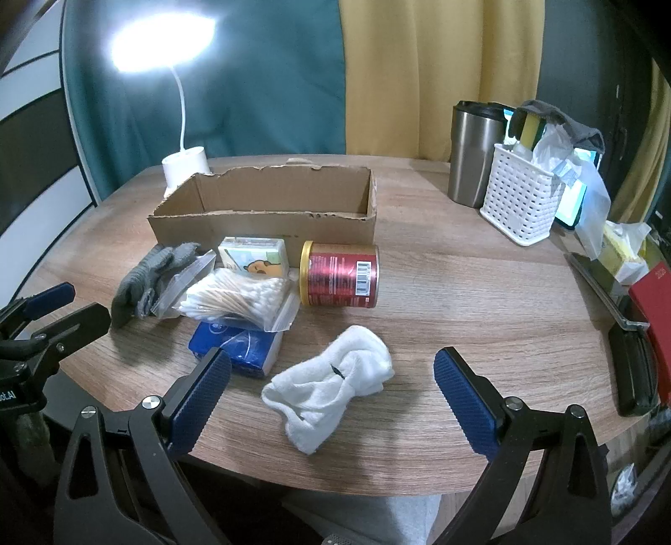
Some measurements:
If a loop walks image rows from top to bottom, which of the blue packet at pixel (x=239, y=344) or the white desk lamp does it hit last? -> The blue packet.
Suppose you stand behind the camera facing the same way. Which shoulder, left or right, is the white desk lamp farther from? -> Right.
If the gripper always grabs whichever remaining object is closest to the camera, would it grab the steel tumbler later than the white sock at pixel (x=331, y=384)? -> Yes.
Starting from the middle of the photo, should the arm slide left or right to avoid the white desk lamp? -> Right.
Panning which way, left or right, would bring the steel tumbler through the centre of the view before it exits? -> Right.
